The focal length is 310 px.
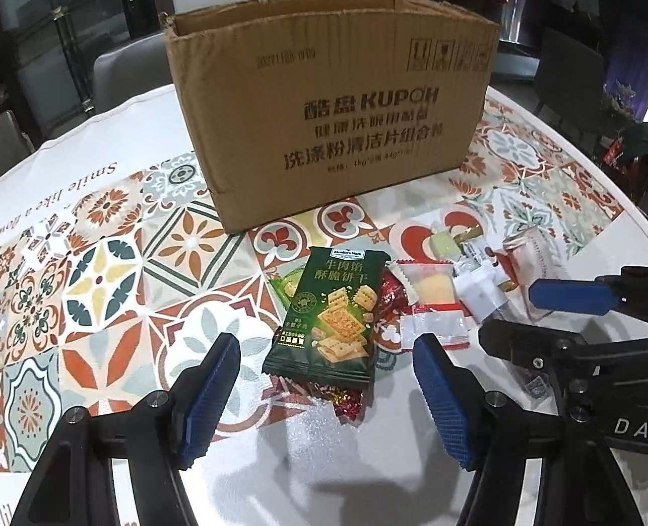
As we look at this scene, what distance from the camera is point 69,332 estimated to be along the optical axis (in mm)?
180

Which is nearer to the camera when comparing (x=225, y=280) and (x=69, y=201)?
(x=225, y=280)

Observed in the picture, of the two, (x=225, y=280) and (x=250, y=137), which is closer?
(x=250, y=137)

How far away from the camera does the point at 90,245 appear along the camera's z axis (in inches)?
9.15

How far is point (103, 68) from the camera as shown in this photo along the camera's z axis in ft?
1.35

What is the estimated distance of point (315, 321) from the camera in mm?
156

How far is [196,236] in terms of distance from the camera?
23.1 cm

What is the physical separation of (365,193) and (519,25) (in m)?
3.66

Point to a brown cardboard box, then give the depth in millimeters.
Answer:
[330,113], 176 millimeters

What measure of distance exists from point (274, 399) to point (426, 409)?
0.281 ft

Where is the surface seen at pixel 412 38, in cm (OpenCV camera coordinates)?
(5.4, -13.7, 14.7)

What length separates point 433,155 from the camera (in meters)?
0.24

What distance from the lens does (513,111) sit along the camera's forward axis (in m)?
0.37

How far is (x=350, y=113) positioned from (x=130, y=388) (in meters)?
0.23

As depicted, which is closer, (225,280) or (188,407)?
(188,407)

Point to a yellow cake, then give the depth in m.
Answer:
[431,287], 0.188 m

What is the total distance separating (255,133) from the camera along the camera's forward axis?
0.547 feet

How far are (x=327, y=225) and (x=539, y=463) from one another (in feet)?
0.75

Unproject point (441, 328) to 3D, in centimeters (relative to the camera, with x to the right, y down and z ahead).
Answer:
(7.1, 4.0, 17.6)

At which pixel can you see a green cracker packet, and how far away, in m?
(330, 314), 0.158 m
